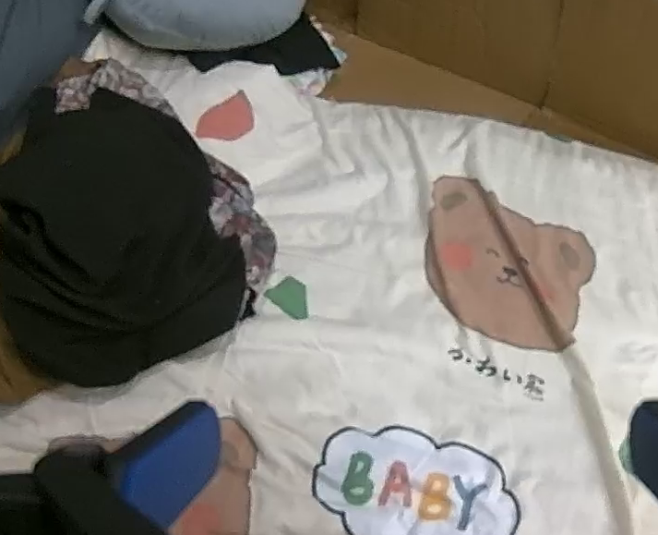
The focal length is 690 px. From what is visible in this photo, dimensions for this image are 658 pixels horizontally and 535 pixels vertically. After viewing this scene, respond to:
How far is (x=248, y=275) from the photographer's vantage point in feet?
2.299

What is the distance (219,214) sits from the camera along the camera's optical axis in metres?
0.745

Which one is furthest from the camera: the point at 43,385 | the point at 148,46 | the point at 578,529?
the point at 148,46

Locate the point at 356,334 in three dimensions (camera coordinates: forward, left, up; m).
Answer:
(0.693, -0.028, -0.067)

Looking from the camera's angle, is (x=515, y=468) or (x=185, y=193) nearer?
(x=515, y=468)

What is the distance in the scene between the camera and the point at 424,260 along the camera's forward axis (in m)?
0.734

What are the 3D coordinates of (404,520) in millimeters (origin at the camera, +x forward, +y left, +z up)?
(577, -62, -225)

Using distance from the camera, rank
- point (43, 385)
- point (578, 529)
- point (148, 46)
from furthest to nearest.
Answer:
point (148, 46) > point (43, 385) > point (578, 529)

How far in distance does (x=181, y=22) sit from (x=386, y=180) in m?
0.322

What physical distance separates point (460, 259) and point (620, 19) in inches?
13.38

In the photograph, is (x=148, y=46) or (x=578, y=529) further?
(x=148, y=46)

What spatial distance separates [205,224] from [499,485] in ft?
1.303

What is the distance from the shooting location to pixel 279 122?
830mm

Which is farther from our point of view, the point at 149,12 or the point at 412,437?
the point at 149,12

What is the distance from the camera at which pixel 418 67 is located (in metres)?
0.942

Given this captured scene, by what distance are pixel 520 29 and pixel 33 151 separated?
1.963 feet

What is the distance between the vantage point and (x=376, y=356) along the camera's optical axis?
0.676m

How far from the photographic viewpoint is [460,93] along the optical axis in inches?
35.76

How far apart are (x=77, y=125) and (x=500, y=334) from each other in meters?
0.505

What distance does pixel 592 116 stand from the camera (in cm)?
83.4

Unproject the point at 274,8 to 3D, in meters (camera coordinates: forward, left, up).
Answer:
(0.849, 0.077, 0.334)

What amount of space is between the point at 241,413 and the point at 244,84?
40.5cm

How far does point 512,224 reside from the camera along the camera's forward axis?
29.49 inches
